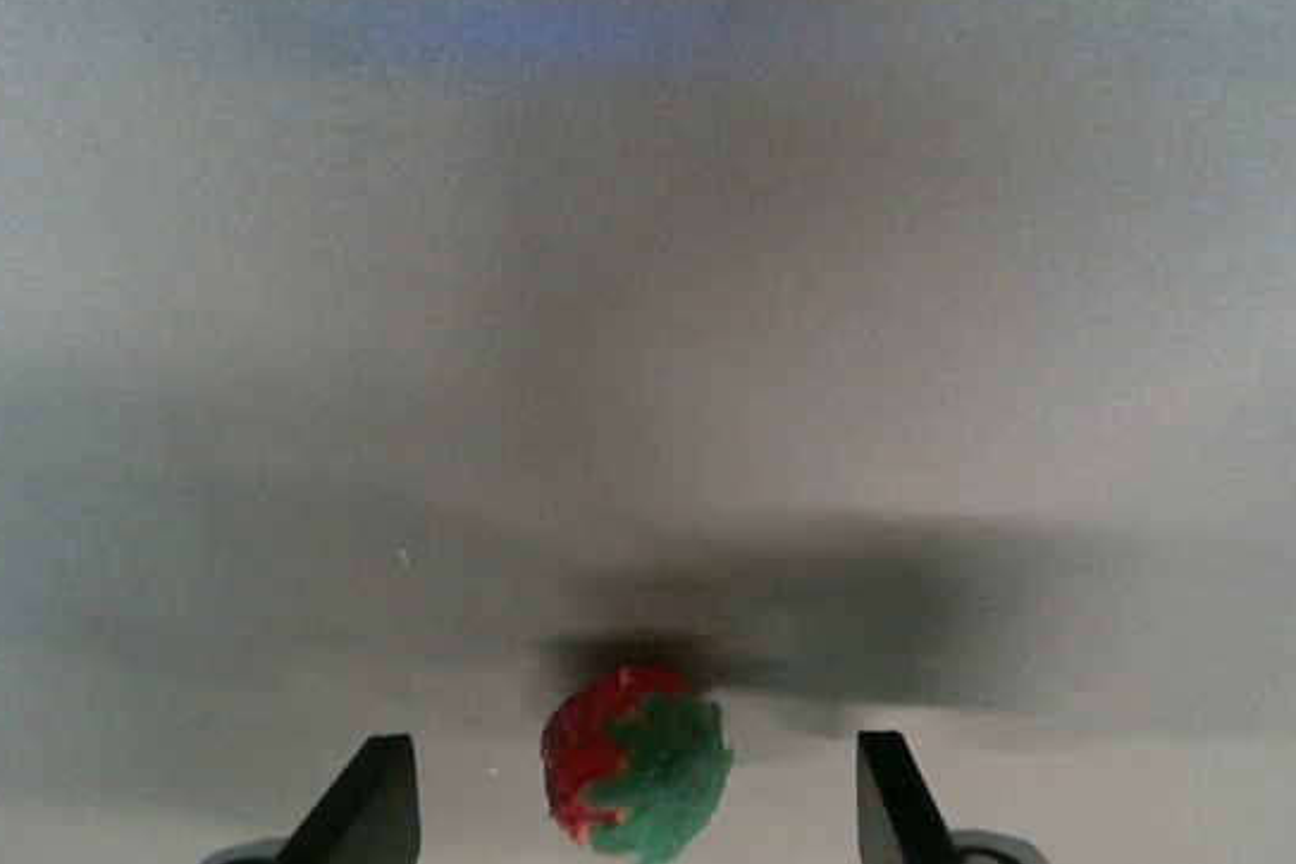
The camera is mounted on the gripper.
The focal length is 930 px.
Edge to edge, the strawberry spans 31 millimetres.
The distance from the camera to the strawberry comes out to 148 millimetres.
